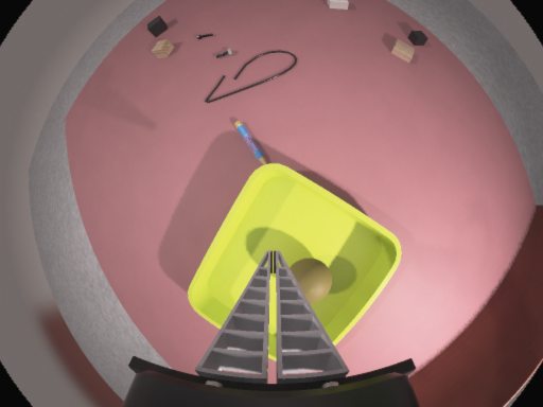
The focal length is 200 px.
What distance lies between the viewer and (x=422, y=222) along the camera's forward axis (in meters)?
0.225

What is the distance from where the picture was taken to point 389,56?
0.231 metres

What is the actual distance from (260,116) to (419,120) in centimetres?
25.2

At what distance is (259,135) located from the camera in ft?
0.867

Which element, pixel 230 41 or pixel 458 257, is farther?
pixel 230 41

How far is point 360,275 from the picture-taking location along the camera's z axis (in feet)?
0.775

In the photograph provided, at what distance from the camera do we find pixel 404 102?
22.9 centimetres

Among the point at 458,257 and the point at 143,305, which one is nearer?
the point at 458,257

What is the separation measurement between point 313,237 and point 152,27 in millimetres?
602

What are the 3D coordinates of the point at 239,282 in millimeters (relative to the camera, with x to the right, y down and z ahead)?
(-47, 114, 262)

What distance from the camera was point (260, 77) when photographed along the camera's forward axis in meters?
0.266

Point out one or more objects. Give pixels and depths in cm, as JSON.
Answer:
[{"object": "ball", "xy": [312, 278], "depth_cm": 19.4}, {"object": "block", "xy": [403, 51], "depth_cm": 20.9}, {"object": "tray", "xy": [297, 237], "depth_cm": 25.1}, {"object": "pencil", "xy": [250, 142], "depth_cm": 25.6}]

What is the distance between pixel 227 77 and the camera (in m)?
0.275

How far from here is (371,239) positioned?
235 millimetres

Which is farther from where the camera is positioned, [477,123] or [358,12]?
[358,12]

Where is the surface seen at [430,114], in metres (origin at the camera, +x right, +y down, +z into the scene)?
(0.260, -0.145, 0.222)

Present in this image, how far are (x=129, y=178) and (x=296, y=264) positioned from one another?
0.334 meters

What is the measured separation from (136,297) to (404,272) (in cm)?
48.7
